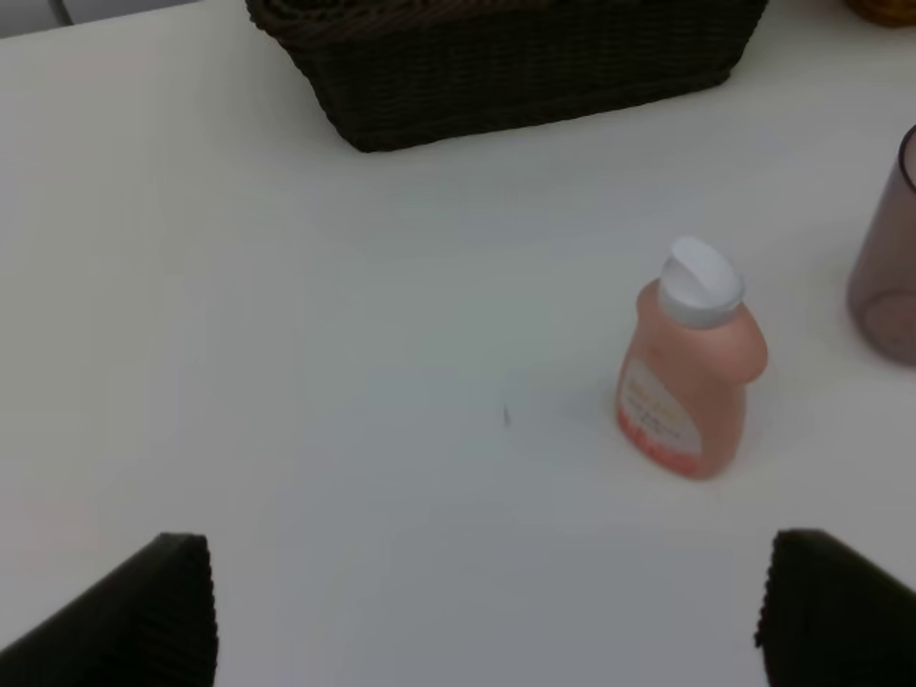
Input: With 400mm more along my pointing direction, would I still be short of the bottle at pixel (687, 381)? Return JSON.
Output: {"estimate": false}
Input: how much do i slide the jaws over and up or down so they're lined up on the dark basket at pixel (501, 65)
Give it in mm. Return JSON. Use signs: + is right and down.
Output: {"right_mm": 17, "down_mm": -33}
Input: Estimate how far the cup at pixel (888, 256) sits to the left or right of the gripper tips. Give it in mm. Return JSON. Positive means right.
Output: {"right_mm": 170}
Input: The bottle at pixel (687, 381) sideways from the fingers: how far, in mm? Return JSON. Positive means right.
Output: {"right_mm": 79}
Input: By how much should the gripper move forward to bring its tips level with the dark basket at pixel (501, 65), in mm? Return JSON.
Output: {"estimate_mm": 375}
